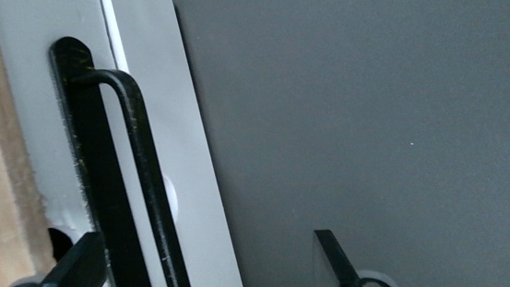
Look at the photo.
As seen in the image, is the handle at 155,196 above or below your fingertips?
above
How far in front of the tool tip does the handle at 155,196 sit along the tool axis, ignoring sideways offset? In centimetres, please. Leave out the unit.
1.9
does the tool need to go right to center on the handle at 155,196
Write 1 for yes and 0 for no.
0
